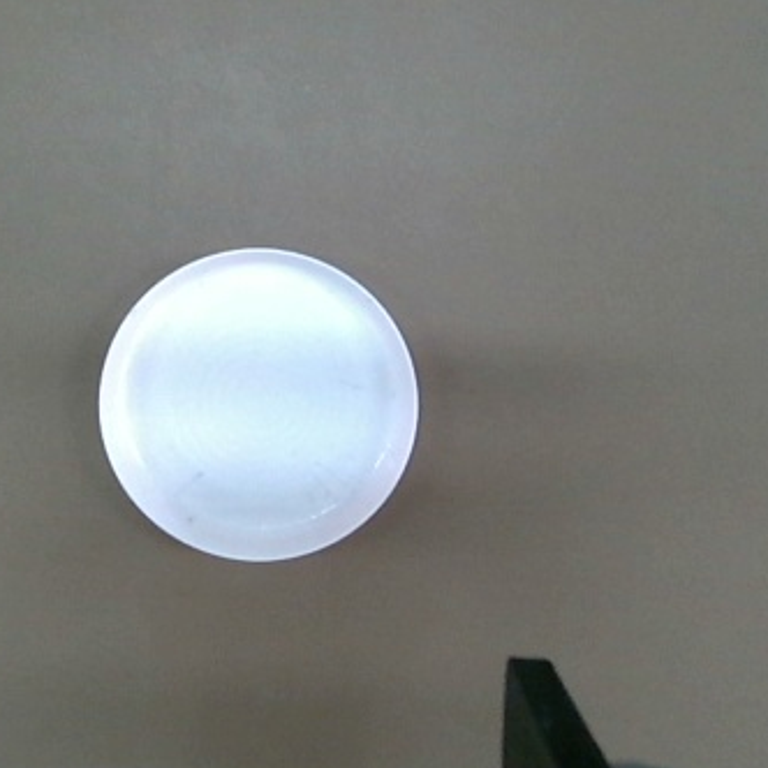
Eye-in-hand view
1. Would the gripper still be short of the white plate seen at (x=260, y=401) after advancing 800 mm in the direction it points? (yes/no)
No.
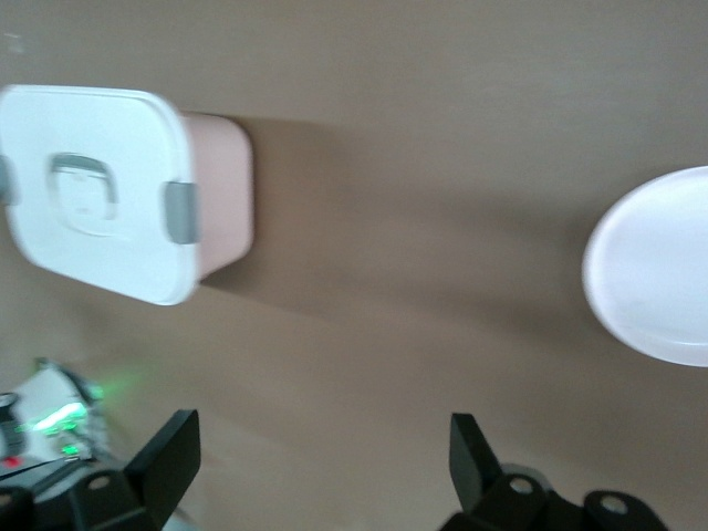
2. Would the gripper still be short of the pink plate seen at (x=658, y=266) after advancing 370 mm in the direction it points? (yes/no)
No.
